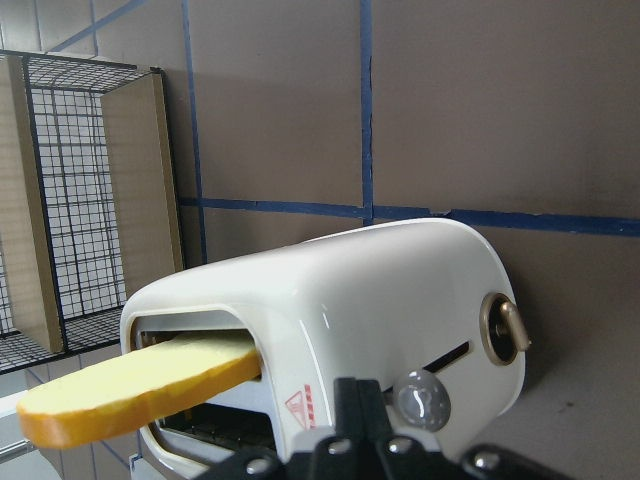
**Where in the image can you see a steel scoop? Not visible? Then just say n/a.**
n/a

**Distance of the knob at <421, 398> from the lens? No need to be exact. Say it as you would aloud. Not visible? Then just say n/a.**
Eighteen centimetres.

